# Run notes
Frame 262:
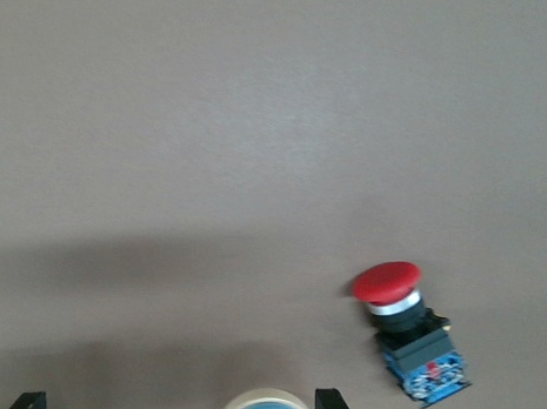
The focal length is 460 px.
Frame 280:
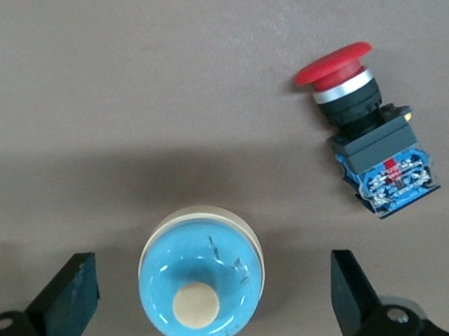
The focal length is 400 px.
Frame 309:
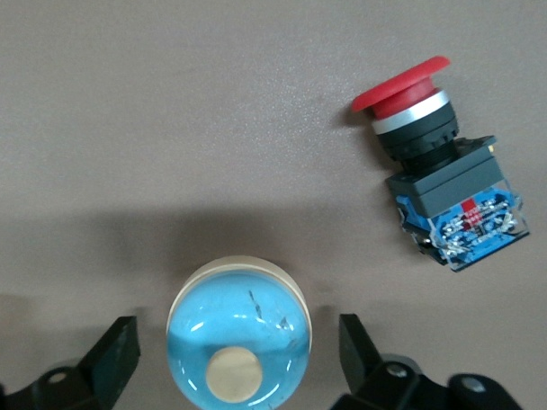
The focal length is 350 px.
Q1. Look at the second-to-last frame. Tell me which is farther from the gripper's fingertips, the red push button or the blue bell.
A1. The red push button.

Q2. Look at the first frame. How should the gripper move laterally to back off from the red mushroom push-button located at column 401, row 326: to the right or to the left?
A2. Left.

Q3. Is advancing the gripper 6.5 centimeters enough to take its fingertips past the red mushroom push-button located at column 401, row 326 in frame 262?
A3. No.

